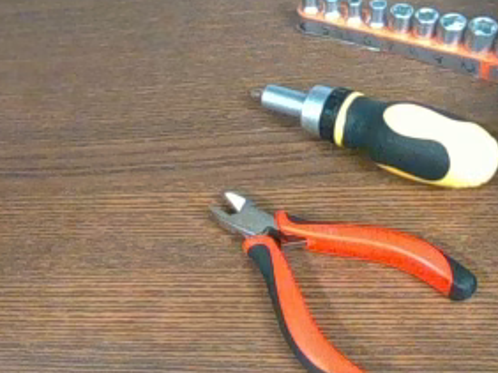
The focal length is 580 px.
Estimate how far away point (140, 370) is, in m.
0.219
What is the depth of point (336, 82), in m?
0.291
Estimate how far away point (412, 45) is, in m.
0.288
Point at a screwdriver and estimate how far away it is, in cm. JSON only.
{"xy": [419, 142], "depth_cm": 22.9}
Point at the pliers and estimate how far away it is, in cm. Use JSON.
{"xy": [380, 244], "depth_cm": 22.3}
